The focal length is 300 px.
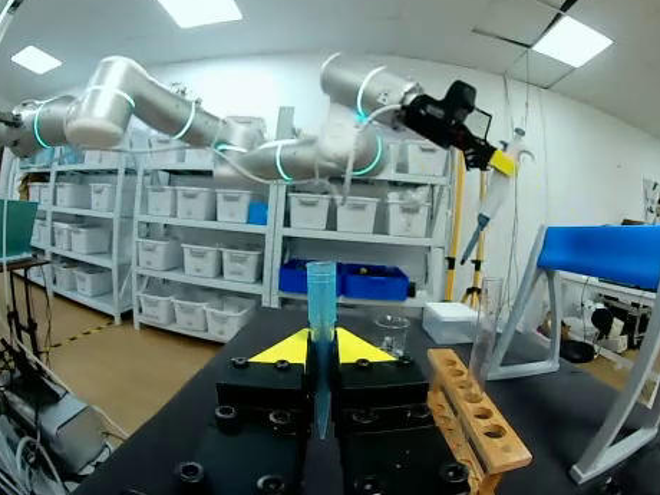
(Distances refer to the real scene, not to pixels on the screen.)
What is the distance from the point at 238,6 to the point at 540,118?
9.874 ft

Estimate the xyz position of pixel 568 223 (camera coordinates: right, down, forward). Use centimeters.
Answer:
(244.6, -18.8, 238.3)

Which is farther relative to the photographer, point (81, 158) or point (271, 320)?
point (81, 158)

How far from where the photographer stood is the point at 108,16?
1508mm

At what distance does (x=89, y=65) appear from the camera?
2.203 m

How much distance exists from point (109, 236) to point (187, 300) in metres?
1.239

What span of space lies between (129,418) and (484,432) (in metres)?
1.565

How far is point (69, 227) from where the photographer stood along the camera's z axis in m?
2.142

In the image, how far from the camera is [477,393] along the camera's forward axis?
0.838ft

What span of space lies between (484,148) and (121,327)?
8.930 ft

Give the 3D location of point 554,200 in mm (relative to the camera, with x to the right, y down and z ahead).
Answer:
(2242, -418, 2384)

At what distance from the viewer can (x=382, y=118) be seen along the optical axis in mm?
461

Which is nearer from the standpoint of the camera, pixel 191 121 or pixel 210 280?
pixel 191 121

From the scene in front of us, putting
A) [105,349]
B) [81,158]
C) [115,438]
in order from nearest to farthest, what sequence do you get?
[115,438] → [105,349] → [81,158]

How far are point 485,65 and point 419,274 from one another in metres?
2.099

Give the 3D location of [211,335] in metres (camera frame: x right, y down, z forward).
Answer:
(-0.864, 0.657, 2.051)

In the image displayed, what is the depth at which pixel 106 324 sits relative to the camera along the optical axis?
2.027m

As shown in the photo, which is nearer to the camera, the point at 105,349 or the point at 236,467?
the point at 236,467

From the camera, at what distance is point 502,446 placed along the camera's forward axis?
6.57 inches

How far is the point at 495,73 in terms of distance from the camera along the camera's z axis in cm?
233.1

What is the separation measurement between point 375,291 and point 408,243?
385 mm

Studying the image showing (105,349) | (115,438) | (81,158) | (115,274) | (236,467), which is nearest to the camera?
(236,467)

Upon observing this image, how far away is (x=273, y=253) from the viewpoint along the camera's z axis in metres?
2.009
